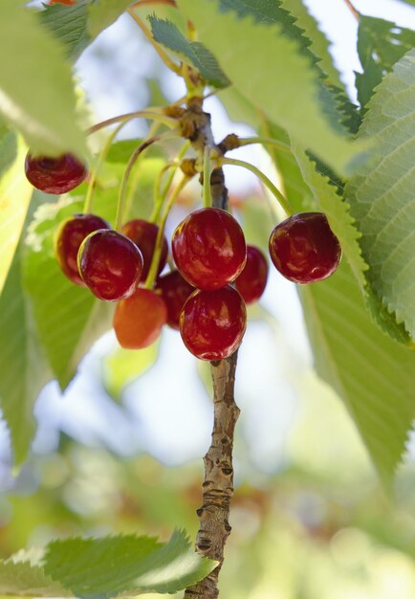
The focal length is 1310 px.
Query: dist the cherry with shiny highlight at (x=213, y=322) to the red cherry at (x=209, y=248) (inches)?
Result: approx. 0.9 in
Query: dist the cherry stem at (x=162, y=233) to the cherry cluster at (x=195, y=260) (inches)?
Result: approx. 2.6 in
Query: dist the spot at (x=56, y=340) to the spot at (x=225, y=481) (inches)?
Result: approx. 5.6 in
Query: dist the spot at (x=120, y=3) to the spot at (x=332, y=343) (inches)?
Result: approx. 6.4 in
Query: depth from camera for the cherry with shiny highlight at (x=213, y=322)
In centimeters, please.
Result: approx. 36.3 cm
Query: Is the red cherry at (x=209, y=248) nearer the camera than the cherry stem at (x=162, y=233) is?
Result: yes
